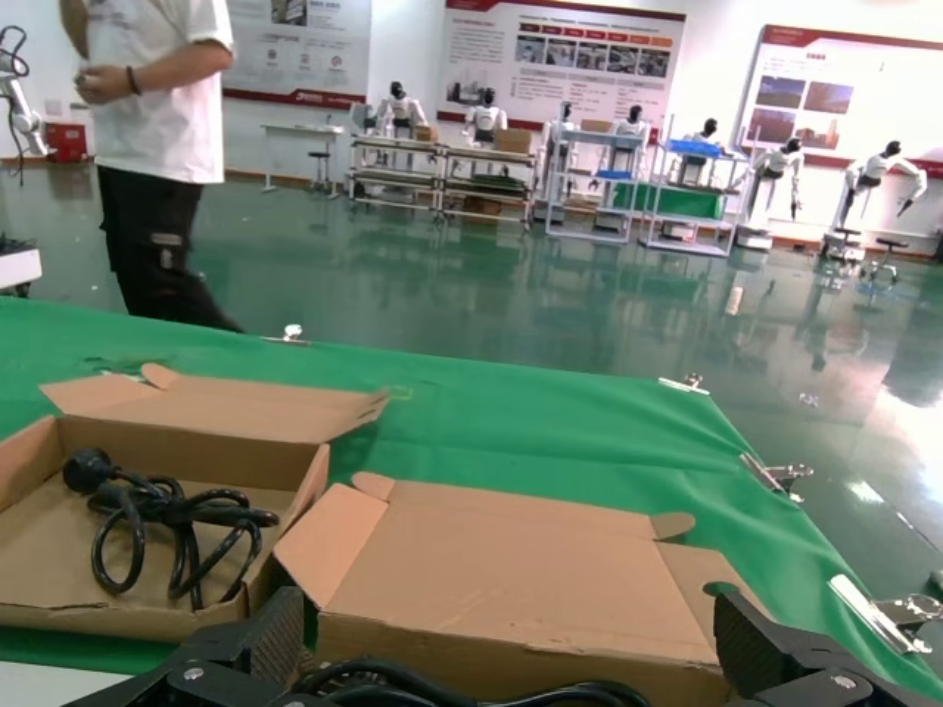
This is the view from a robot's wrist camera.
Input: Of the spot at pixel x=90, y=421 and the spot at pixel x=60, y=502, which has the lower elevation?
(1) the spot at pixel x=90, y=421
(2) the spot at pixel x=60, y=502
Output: 2
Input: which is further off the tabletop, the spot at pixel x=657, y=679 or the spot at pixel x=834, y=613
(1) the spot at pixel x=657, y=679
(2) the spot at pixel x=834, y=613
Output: 1
